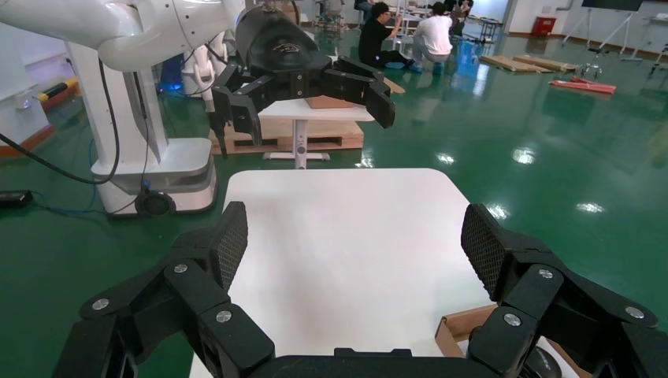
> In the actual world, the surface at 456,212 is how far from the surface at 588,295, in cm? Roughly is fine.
69 centimeters
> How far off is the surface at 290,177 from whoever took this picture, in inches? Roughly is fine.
34 inches
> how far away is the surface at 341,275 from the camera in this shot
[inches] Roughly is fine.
24 inches
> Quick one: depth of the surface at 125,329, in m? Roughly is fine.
0.09 meters
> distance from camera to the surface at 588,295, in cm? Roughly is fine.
9 centimeters
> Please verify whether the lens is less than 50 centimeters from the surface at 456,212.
no
